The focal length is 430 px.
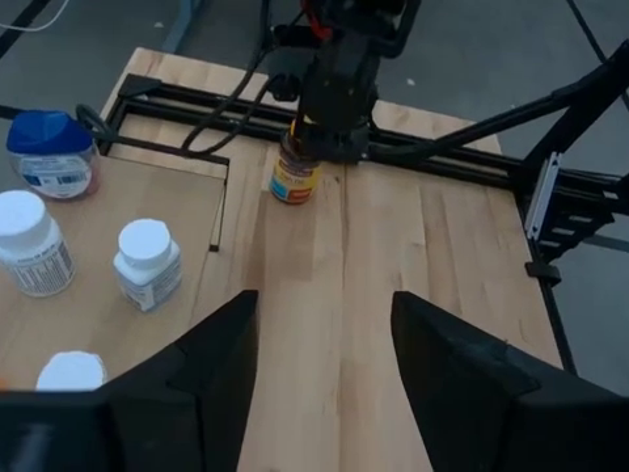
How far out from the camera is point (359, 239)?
2.224 ft

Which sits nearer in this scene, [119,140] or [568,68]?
[119,140]

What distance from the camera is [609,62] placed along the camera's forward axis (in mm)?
616

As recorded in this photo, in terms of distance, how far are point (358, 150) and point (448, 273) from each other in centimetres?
26.1

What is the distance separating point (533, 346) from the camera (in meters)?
0.64

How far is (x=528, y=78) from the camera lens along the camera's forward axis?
9.436 ft

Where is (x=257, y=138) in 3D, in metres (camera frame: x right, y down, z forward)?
(-0.102, -0.174, 0.753)

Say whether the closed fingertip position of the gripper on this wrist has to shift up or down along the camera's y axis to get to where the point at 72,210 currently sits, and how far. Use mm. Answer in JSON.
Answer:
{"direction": "up", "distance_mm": 46}

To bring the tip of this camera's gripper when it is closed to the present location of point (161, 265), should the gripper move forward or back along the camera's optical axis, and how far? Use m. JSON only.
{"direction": "forward", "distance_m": 0.229}

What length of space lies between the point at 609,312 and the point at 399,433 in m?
1.70

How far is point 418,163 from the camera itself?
79.5cm

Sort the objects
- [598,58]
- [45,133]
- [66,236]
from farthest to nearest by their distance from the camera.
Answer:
[598,58]
[66,236]
[45,133]

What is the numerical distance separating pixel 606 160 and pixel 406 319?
2924 millimetres

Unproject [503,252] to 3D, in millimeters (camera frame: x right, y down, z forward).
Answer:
(321, 28, 736)

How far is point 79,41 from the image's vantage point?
81.17 inches

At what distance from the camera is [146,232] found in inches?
13.04

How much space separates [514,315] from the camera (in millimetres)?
666

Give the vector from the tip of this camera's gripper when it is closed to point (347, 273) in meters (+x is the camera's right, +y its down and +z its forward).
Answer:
(0.044, 0.035, 0.526)

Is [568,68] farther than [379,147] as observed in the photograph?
Yes

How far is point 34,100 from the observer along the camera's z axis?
69.98 inches

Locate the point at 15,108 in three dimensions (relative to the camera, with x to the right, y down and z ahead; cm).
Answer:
(-126.9, -54.2, 172.6)

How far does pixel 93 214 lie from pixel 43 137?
0.301 ft

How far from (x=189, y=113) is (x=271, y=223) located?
0.26 m

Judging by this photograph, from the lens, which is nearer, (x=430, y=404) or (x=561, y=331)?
(x=430, y=404)

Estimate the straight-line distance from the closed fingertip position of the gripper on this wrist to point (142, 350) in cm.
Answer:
30.3

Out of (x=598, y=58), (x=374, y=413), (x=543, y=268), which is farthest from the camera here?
(x=598, y=58)

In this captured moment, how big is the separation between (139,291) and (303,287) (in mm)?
289
